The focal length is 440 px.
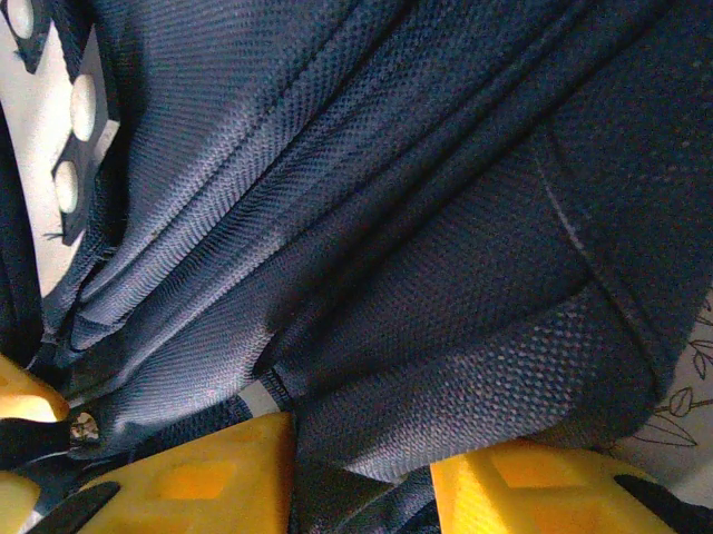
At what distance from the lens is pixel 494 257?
69 millimetres

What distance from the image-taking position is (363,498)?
0.281 ft

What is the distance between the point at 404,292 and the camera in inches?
3.02

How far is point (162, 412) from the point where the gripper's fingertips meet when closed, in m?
0.06

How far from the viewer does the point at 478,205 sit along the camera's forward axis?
7.0 cm

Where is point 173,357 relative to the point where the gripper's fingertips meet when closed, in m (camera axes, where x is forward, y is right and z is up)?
(0.013, -0.047, 0.013)

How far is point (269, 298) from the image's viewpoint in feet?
0.28

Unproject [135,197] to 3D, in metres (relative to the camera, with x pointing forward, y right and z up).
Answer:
(0.098, -0.051, 0.016)

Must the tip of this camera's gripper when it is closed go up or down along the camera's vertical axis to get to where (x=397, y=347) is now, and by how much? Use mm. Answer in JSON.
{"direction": "up", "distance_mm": 21}

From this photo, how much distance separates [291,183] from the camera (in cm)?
7.8

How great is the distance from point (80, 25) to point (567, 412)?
13.6 cm

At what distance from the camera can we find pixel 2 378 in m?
0.13

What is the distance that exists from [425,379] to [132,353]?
0.09m

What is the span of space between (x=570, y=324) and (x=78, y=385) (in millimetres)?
146

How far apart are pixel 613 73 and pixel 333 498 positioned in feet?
0.29

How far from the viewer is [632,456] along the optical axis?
9.0 cm

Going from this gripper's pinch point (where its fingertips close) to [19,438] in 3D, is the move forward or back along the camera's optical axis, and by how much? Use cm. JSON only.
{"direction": "forward", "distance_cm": 4.6}

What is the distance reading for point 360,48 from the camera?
0.06 m

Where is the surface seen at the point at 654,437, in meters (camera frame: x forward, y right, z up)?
(0.087, 0.060, -0.035)

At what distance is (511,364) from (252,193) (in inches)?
2.17

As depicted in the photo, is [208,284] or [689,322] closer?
[689,322]

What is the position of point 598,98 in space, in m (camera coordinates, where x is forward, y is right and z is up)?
(0.062, 0.034, 0.024)

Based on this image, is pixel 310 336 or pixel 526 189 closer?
pixel 526 189
